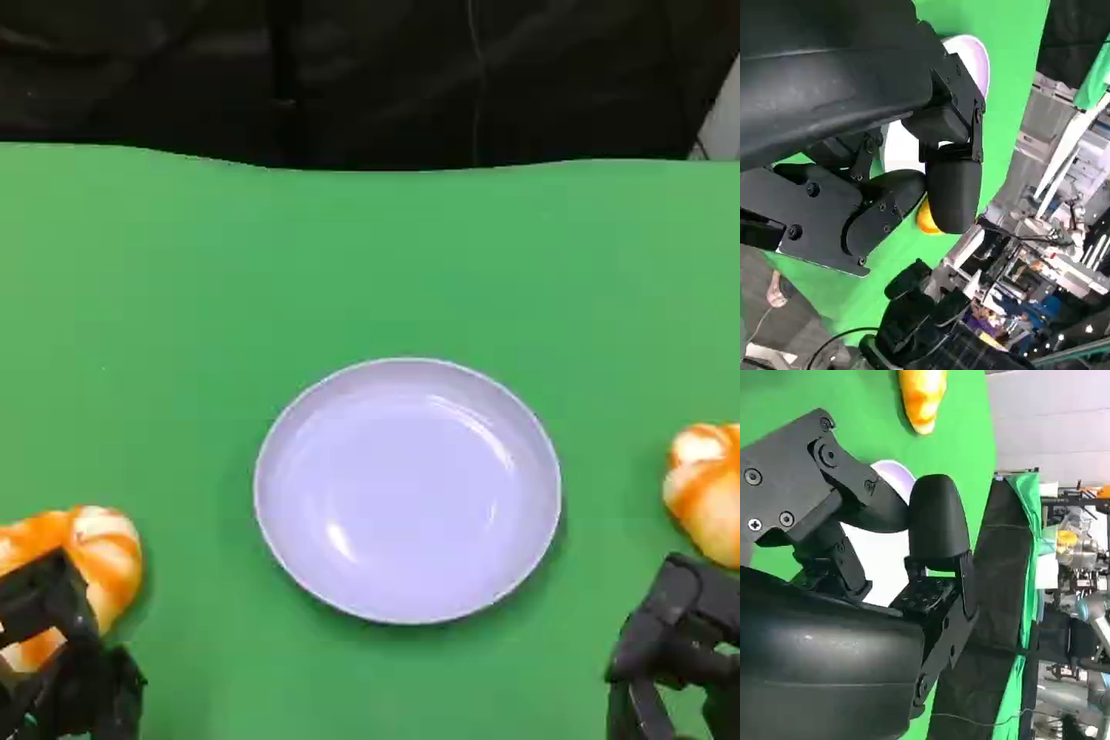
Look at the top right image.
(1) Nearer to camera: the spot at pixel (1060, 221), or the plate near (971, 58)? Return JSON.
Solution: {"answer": "plate near (971, 58)"}
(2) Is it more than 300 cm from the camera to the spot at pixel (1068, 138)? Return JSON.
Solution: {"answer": false}
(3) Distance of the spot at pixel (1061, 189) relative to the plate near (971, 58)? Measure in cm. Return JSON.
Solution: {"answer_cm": 340.5}
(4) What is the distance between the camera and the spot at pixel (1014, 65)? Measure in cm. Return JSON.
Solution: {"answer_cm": 51.2}
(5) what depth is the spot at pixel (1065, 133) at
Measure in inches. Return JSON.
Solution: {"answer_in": 49.4}
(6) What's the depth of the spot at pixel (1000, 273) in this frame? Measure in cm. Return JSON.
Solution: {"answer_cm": 353.8}
